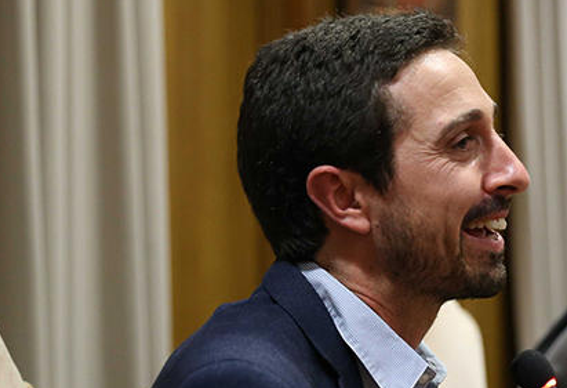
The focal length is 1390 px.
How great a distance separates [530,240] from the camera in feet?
14.4

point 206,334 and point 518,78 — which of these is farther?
point 518,78

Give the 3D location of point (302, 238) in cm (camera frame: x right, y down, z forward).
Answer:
(2, 4, 134)

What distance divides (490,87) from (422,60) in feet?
10.2

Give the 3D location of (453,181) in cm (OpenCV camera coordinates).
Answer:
(16, -1, 130)

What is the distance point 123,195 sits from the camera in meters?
2.80

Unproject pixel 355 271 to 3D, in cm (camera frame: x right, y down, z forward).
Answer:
(7, 7, 132)

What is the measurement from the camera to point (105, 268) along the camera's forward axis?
9.27 feet

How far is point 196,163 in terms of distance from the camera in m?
3.26

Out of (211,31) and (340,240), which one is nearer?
(340,240)

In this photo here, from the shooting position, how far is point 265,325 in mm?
1223

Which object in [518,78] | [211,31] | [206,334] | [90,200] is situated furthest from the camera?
[518,78]

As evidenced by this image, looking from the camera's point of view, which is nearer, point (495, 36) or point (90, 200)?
point (90, 200)

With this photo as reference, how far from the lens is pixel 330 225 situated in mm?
1324

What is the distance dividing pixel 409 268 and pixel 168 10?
1.99 m

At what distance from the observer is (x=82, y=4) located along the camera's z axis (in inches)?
109

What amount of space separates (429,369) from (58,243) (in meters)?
1.47

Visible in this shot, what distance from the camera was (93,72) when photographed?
281cm

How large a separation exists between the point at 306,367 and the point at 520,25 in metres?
3.40

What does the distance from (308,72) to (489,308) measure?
3.13 metres

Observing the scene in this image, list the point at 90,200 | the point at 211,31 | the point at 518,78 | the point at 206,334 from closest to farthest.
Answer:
the point at 206,334, the point at 90,200, the point at 211,31, the point at 518,78

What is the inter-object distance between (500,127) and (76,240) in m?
2.08

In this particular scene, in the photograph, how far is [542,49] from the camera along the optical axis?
181 inches
